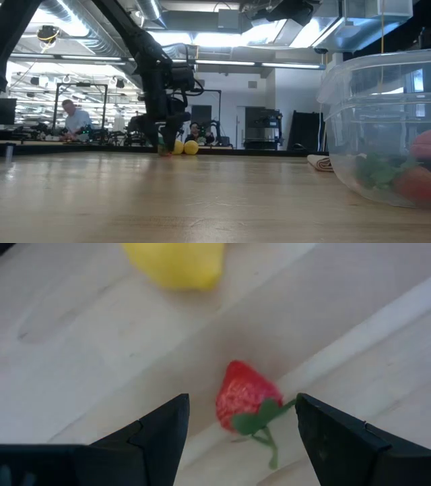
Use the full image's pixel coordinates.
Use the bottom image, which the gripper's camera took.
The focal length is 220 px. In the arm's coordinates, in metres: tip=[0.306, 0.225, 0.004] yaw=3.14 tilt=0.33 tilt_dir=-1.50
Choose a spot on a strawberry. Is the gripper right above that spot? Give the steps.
Strawberry: at (244, 399)
Spot straight below the gripper: (237, 404)
Error right in the image ≈ 0.002 m
Error up in the image ≈ 0.005 m
Image right, in the arm's axes = (cos(yaw), sin(yaw)) = (cos(3.14), sin(3.14)) = (-1.000, 0.002)
Image up, in the arm's axes = (-sin(yaw), cos(yaw)) = (-0.002, -1.000)
Move = error right × image right + error up × image up = 0.002 × (-1.000, 0.002) + 0.005 × (-0.002, -1.000) = (-0.002, -0.005) m
New position = tip + move = (0.306, 0.225) + (-0.002, -0.005) = (0.304, 0.220) m
Length of the move = √((-0.002)² + (-0.005)²) = 0.005 m
Lined up (within 0.02 m)? 0.005 < 0.02, so yes
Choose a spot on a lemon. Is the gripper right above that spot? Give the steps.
Lemon: at (176, 263)
Spot straight below the gripper: (237, 404)
Error right in the image ≈ -0.026 m
Error up in the image ≈ 0.062 m
Image right, in the arm's axes = (cos(yaw), sin(yaw)) = (cos(3.14), sin(3.14)) = (-1.000, 0.002)
Image up, in the arm's axes = (-sin(yaw), cos(yaw)) = (-0.002, -1.000)
Move = error right × image right + error up × image up = -0.026 × (-1.000, 0.002) + 0.062 × (-0.002, -1.000) = (0.026, -0.062) m
New position = tip + move = (0.306, 0.225) + (0.026, -0.062) = (0.332, 0.163) m
Length of the move = √(0.026² + (-0.062)²) = 0.067 m
Lined up (within 0.02 m)? 0.067 ≥ 0.02, so no
